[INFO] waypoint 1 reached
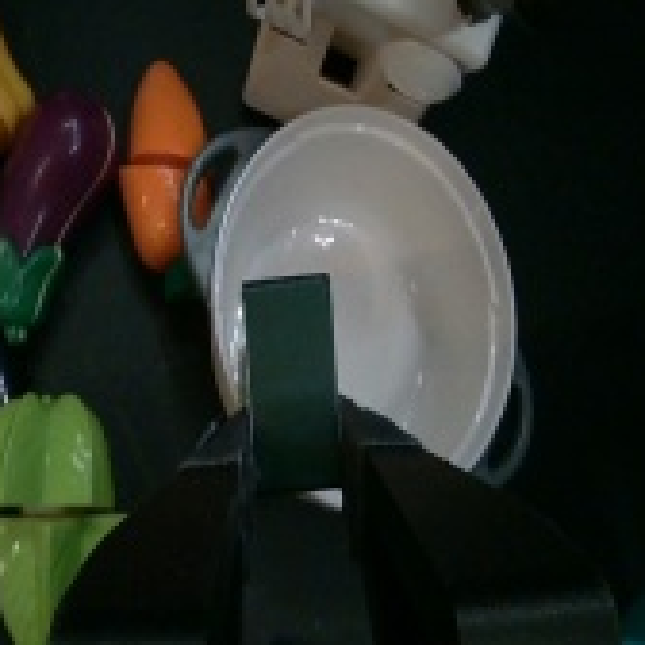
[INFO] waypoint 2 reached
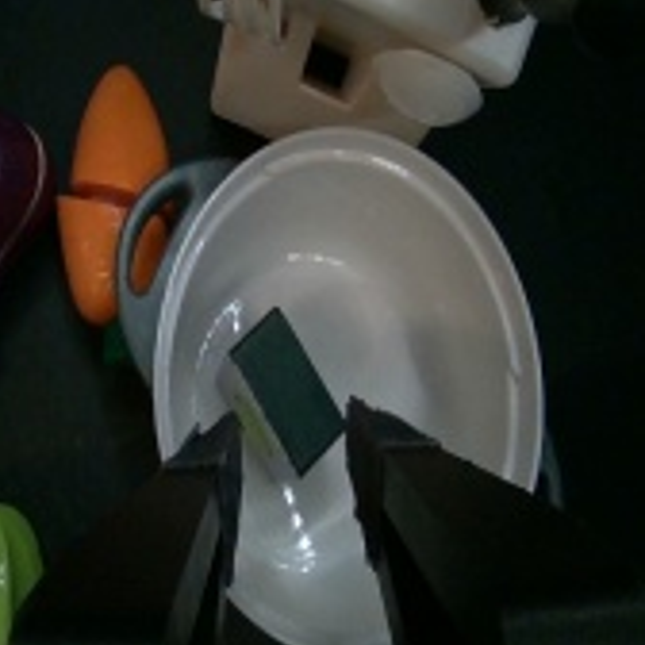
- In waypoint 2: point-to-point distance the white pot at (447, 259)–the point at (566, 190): 11.7 cm
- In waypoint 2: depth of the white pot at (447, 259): 18.5 cm
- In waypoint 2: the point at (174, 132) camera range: 22.8 cm
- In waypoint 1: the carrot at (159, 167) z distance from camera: 24.2 cm
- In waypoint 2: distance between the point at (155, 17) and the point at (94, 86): 3.3 cm
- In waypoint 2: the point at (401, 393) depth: 20.1 cm
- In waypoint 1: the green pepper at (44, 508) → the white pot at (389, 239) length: 15.2 cm
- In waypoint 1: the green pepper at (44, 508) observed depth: 19.2 cm
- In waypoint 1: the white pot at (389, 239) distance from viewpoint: 25.2 cm
